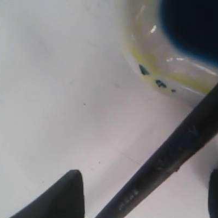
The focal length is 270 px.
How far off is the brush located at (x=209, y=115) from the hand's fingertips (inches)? 1.9 in
